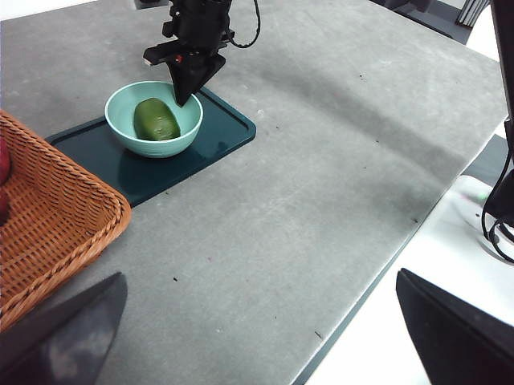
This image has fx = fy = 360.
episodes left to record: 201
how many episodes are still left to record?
201 episodes
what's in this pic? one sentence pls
A black robot gripper is at a light green bowl holding a green object, on a dark tray on a grey table, with a brown woven basket at the left.
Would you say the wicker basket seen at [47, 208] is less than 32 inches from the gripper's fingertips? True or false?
true
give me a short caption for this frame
Robot gripper at a bowl on a tray
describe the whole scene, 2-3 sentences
A grey tabletop holds a dark tray with a pale green bowl on it, and a rounded green item sits in the bowl. A black gripper reaches in at the bowl's rim from above. A brown woven basket with something red in it is partly visible on the left, and there's a white surface at the lower right.
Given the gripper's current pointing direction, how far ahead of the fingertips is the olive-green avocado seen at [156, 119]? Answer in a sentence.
Along the gripper's pointing direction, the olive-green avocado seen at [156, 119] lies ahead of the fingertips by 15.2 inches.
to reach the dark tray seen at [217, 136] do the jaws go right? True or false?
false
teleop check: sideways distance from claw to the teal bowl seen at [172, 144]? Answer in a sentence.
The horizontal offset in the image from the tool tip to the teal bowl seen at [172, 144] is 4.6 inches left.
